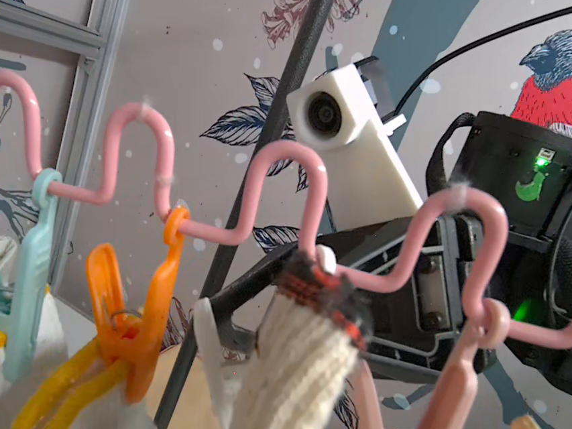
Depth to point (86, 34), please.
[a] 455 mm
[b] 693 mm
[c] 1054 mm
b
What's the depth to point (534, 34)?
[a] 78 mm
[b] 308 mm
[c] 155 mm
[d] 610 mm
d
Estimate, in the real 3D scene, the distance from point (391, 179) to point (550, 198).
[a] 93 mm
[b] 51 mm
a
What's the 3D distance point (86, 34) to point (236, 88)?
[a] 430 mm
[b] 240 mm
b
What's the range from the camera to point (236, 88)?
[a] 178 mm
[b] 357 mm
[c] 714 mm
c
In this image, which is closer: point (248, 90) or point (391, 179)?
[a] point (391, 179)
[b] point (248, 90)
a
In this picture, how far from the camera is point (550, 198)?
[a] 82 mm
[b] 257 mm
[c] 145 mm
b
